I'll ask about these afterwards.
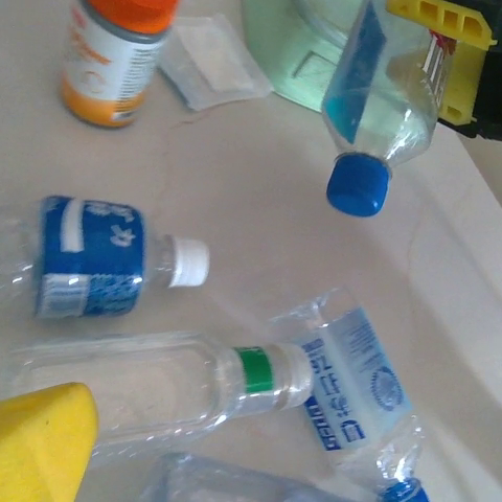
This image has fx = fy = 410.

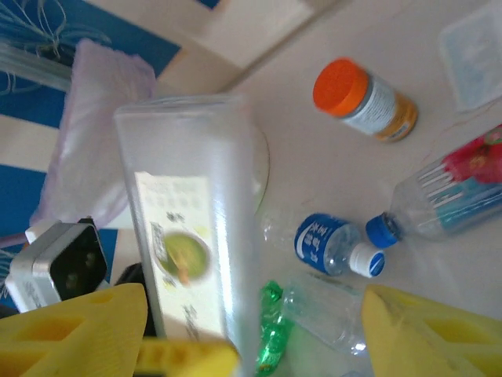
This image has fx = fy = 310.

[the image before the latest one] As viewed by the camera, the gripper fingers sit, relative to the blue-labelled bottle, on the left.
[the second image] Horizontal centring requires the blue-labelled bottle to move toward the left.
